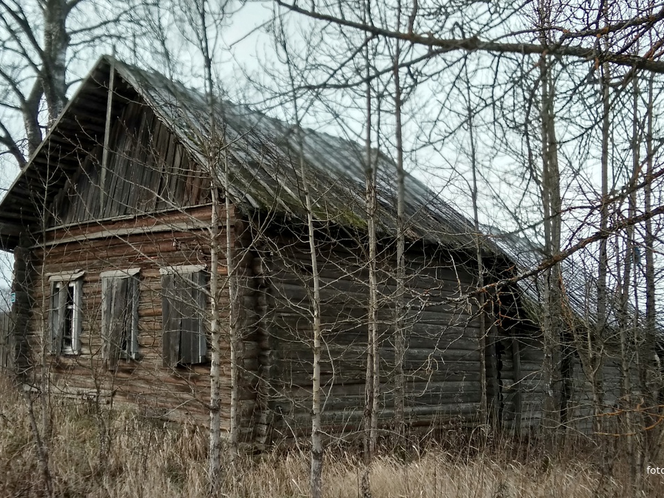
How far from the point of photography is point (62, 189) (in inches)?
455

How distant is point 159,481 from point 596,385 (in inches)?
209

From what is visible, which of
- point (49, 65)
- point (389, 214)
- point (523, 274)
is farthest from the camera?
point (49, 65)

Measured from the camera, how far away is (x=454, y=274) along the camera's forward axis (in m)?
11.3

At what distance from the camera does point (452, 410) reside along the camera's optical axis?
35.6 ft

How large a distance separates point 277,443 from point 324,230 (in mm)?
2970

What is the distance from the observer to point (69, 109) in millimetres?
9970

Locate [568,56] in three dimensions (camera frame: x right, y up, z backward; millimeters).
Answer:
(1497, 1219, -4161)

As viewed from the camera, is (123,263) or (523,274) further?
(123,263)

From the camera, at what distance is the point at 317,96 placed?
3.09 meters

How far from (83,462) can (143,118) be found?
17.8 feet

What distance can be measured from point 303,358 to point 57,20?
1347cm

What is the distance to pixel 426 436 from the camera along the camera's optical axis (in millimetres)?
8233

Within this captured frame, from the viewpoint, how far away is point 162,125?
9.77m

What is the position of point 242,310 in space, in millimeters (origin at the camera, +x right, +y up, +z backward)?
(-1127, -778, -8171)

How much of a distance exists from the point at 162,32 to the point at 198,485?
4.18 meters

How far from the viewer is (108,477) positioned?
5.84 m

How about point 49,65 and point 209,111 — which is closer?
point 209,111

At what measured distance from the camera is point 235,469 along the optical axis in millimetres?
6082

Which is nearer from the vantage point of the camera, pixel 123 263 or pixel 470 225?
pixel 123 263

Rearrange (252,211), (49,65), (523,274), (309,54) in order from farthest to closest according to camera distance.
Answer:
(49,65)
(252,211)
(523,274)
(309,54)

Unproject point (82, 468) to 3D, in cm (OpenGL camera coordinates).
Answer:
(-250, -220, -648)

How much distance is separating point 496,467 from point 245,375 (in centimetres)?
323
